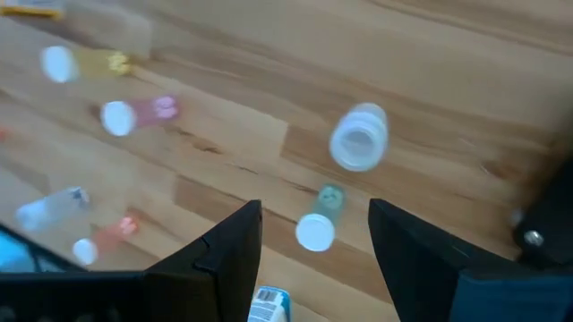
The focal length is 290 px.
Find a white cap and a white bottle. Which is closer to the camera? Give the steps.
White cap: pixel (315, 227), depth ≈ 19.8 cm
White bottle: pixel (359, 139), depth ≈ 17.1 cm
Depths: 17.1 < 19.8
Closer: white bottle
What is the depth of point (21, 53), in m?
0.32
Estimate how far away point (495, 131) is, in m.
0.20
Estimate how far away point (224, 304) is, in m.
0.06
